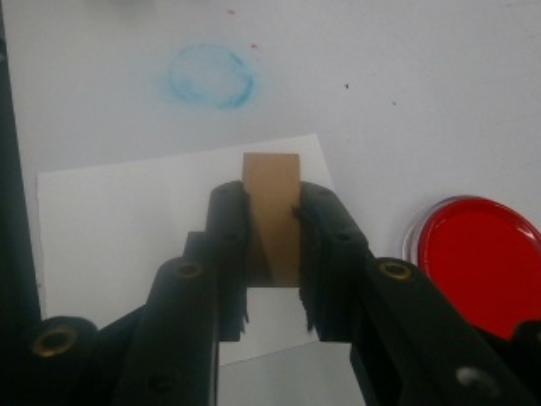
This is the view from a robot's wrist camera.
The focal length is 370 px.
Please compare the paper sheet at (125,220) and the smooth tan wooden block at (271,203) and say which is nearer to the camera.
The smooth tan wooden block
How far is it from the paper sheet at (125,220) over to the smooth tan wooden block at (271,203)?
Around 9.6 cm
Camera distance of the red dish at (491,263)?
Around 19.2 cm
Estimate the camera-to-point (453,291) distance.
Around 18.2 cm
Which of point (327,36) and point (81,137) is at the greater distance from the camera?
Point (327,36)
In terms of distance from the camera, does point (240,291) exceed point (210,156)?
No
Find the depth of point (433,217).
Around 19.1 cm
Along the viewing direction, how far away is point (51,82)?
Around 18.6 cm
